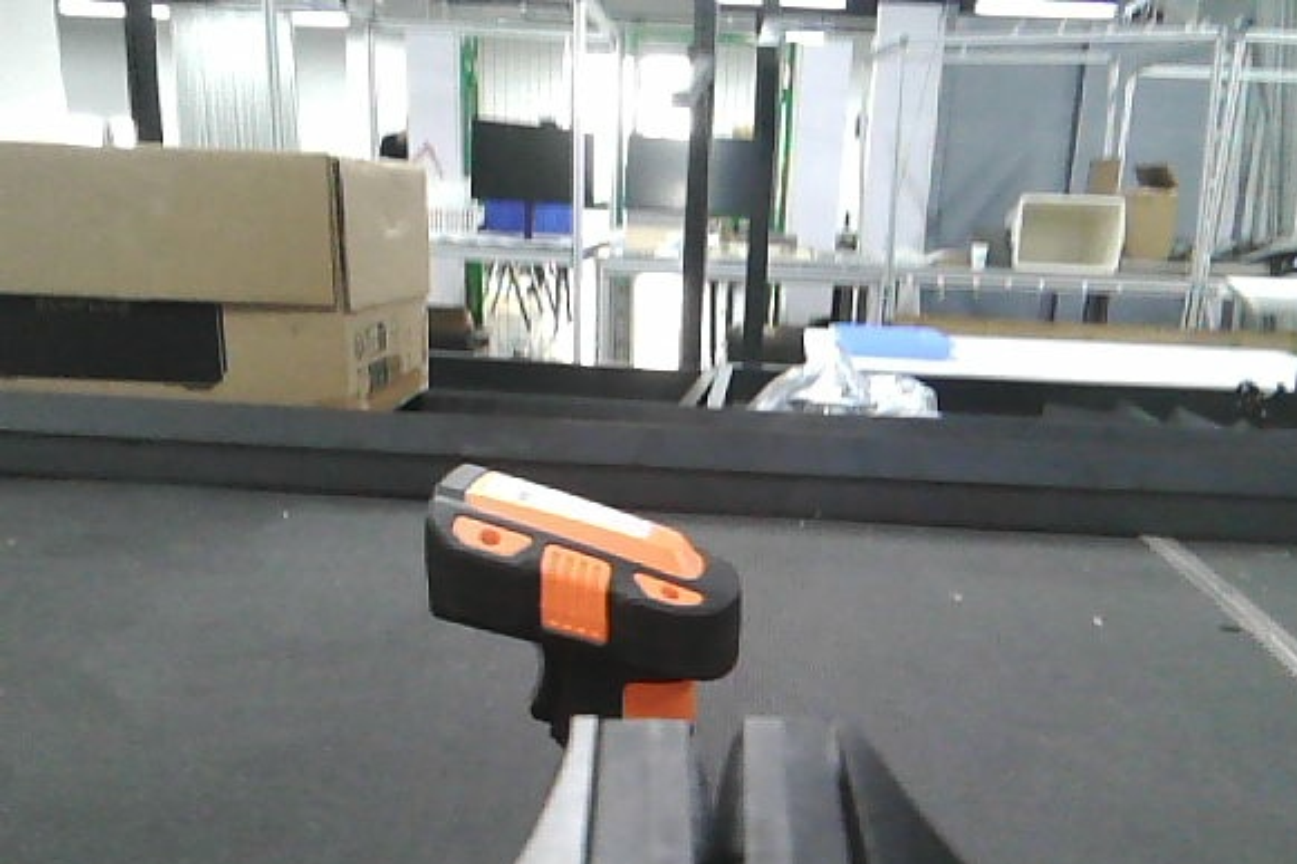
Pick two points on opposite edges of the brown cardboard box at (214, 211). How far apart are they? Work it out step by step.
Physical size ≈ 12.6 cm
Opposite edges: (210, 299), (217, 152)
Apparent size = √((217 − 210)² + (299 − 152)²) = 147 px
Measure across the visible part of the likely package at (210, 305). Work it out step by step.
Physical size ≈ 21.8 cm
Opposite edges: (207, 397), (217, 152)
Apparent size = √((217 − 207)² + (397 − 152)²) = 245 px
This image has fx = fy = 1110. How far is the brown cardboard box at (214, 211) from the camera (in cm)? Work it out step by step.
Distance from the camera = focal length × physical size / apparent size = 1110 × 12.6 / 147 = 95.1 cm
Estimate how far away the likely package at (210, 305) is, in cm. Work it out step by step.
Distance from the camera = focal length × physical size / apparent size = 1110 × 21.8 / 245 = 98.8 cm
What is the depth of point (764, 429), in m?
0.96
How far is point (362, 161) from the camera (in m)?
1.02
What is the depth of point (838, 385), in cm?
171.3
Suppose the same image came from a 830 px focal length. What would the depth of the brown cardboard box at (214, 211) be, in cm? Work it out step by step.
Distance from the camera = focal length × physical size / apparent size = 830 × 12.6 / 147 = 71.1 cm
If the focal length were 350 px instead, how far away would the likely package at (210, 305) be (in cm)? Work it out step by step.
Distance from the camera = focal length × physical size / apparent size = 350 × 21.8 / 245 = 31.1 cm
